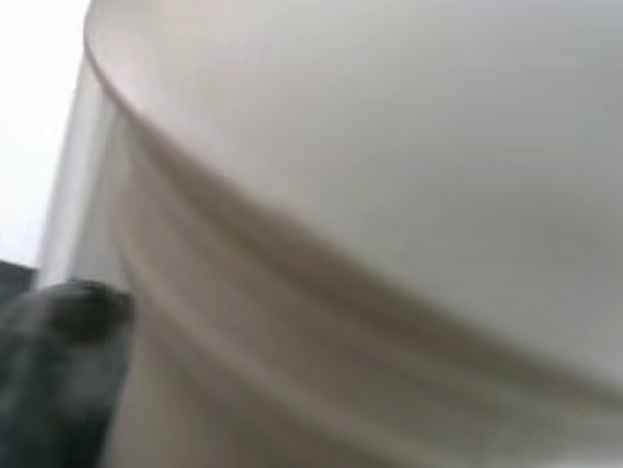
how far away is the thick white leg @ (372, 189) from the camera in this shot About 54 millimetres
distance camera the point at (366, 98) About 53 millimetres
If I'm looking through this camera, how far away is the point at (496, 243)? About 54 millimetres
distance camera the point at (154, 461) About 59 millimetres
What's the 3D distance the point at (455, 254) to the thick white leg @ (372, 189)? About 7 millimetres
Depth of the point at (335, 137) from the viewer? About 54 millimetres
Estimate the distance from the camera to the point at (354, 222). About 54 millimetres
Estimate the camera's range to the point at (455, 254). About 54 millimetres
